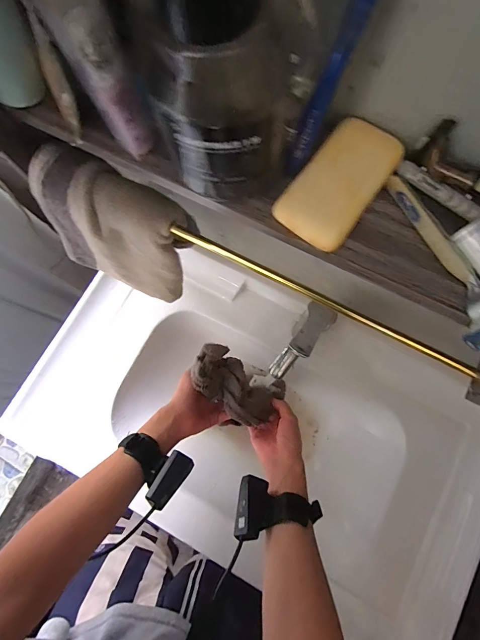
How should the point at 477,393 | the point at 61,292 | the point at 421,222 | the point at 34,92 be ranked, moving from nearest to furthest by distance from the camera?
the point at 421,222 → the point at 34,92 → the point at 477,393 → the point at 61,292

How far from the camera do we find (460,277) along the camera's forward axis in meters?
0.227

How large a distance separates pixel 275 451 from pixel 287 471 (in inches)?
1.38

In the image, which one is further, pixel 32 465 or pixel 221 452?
pixel 32 465

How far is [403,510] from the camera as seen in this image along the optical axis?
591mm

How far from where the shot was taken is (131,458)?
444 millimetres

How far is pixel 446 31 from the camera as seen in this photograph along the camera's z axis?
0.669ft

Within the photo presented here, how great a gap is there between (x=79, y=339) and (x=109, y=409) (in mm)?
145

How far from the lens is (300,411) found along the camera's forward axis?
730 mm

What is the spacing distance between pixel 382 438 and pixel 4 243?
0.869 m

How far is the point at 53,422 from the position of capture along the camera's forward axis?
630 millimetres

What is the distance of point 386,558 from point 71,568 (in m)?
0.503

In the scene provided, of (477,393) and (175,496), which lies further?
(175,496)

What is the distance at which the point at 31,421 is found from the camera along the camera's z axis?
62.0 centimetres

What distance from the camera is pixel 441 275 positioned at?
0.233 meters

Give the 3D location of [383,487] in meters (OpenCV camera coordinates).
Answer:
(0.246, 0.289, 0.582)

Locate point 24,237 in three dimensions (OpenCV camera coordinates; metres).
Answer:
(-0.491, -0.189, 0.771)

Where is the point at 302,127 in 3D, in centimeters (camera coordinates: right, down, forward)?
(4.0, -12.3, 21.7)

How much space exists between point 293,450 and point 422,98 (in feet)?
1.411

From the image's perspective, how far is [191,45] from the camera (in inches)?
5.74

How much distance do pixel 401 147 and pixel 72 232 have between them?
372 mm

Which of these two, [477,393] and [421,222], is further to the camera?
[477,393]

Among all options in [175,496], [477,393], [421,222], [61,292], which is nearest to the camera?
[421,222]
